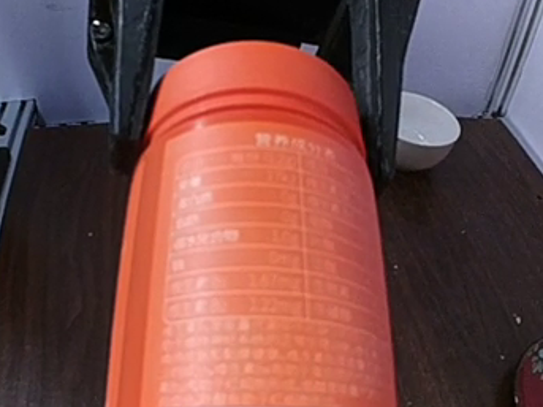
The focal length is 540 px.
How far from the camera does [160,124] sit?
0.337 feet

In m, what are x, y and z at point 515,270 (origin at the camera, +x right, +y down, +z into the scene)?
(0.274, 0.071, 0.559)

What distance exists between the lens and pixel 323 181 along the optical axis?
0.300ft

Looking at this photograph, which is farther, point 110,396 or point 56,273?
point 56,273

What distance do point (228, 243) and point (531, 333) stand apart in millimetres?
513

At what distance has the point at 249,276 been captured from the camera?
77mm

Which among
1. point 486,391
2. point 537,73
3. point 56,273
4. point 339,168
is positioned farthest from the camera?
point 537,73

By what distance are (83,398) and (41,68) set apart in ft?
1.555

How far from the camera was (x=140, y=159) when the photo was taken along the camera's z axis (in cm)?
10.8

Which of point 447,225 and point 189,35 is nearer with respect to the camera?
point 189,35

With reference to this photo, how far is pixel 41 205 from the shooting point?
55.8 cm

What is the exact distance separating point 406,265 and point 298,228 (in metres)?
0.486

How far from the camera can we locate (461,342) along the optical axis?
0.482 m

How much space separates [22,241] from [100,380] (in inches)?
7.44

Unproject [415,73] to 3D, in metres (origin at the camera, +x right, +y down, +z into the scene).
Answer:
(0.222, -0.201, 0.795)

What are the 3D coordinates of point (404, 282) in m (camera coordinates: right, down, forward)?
(0.135, 0.079, 0.531)

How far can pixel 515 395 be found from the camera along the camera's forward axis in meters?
0.420

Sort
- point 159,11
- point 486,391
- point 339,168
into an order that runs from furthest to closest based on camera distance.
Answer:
point 486,391 → point 159,11 → point 339,168

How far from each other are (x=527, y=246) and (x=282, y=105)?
0.583 meters

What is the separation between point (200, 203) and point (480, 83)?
0.844 m

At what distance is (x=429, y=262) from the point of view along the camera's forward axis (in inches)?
21.86

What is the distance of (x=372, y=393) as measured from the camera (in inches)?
2.96

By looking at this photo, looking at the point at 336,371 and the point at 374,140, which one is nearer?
the point at 336,371
